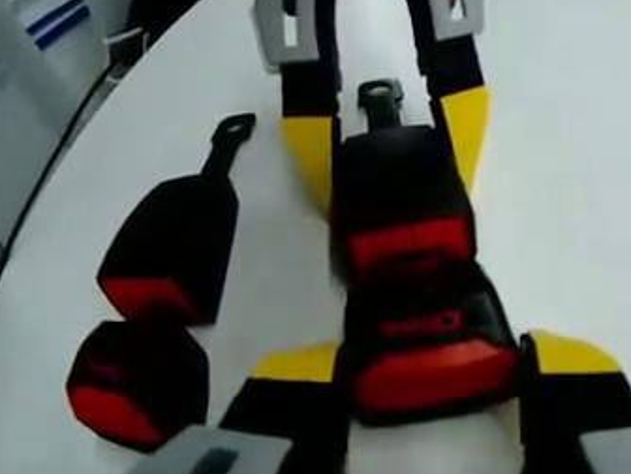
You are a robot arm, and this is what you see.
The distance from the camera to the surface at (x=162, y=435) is 0.109 meters.
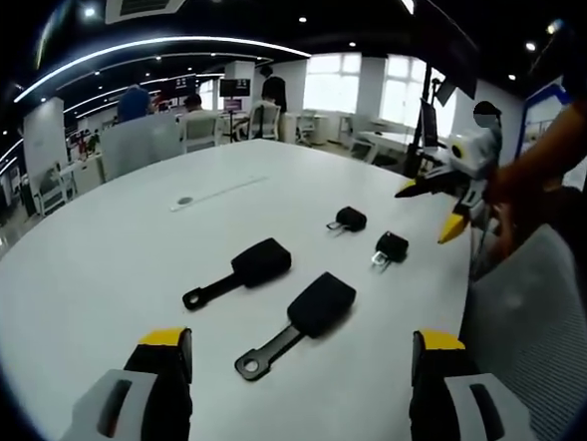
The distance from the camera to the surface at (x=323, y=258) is 0.313 meters.
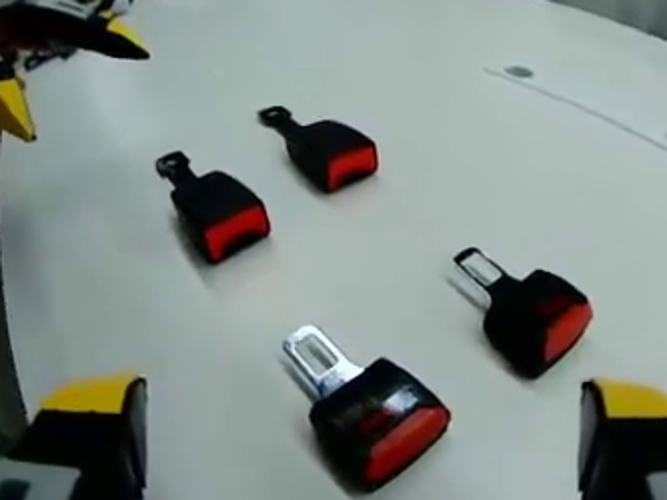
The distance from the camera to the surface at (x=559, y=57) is 0.526 meters.
